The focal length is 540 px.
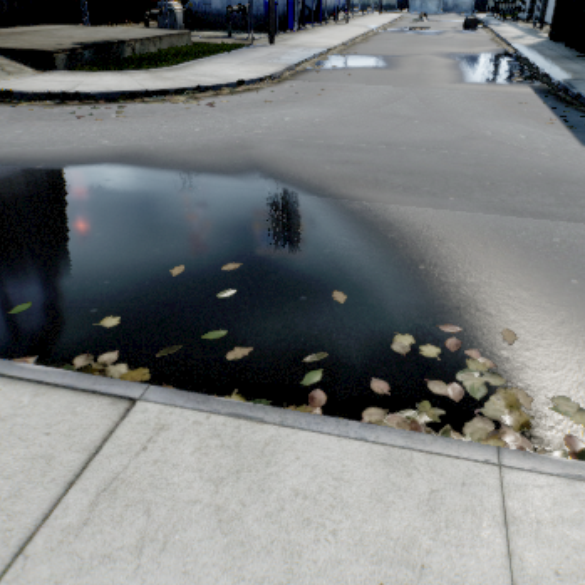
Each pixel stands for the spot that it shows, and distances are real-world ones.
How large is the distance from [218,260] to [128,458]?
2476mm

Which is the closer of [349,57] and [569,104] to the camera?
[569,104]

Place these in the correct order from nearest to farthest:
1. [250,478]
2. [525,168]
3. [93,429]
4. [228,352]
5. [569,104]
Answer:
[250,478], [93,429], [228,352], [525,168], [569,104]

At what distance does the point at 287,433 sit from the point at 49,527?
1096 millimetres

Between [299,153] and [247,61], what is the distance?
32.3ft

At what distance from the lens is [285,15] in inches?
1096

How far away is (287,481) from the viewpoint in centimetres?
251

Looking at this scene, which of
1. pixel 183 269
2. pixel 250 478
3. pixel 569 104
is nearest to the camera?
pixel 250 478

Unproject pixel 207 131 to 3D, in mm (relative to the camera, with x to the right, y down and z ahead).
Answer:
(-1447, -2783, 9069)

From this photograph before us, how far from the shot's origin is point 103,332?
12.7 feet

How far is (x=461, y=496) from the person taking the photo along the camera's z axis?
7.96ft

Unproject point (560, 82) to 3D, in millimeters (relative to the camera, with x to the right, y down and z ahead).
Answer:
(7174, -5626, 13627)

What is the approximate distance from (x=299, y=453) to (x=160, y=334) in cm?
162

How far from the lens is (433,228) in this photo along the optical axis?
18.1 ft

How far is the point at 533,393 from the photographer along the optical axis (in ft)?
10.9

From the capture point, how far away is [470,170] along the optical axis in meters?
7.33

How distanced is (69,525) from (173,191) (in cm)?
467

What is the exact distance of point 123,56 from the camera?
16.3m

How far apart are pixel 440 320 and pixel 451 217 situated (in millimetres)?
2182

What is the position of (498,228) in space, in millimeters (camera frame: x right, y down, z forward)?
(2186, -690, 5535)

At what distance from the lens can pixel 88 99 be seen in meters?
11.2

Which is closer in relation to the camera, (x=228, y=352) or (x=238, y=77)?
(x=228, y=352)

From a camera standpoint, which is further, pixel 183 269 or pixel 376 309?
pixel 183 269
